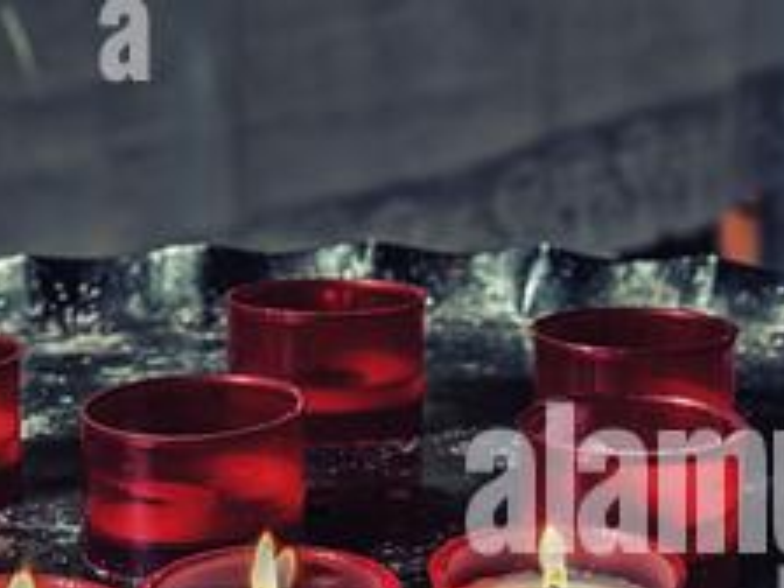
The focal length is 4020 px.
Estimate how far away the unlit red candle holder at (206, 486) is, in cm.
111.0
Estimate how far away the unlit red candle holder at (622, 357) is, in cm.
120.7
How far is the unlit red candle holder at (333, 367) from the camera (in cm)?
122.5
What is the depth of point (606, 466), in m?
1.11
